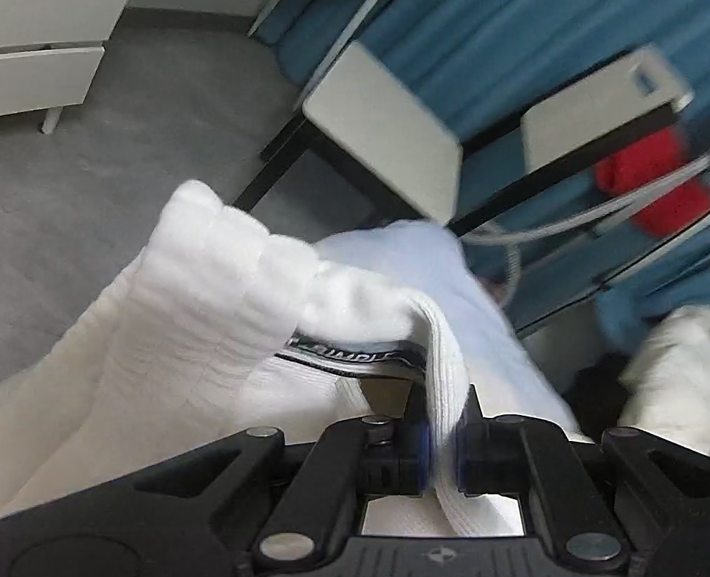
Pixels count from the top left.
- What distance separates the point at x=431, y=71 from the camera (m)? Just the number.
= 1.40
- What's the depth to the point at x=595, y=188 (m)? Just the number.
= 1.20
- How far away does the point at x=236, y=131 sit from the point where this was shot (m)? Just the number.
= 1.46
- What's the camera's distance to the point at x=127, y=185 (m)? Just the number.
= 1.14
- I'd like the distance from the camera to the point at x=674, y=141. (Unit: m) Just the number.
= 1.00
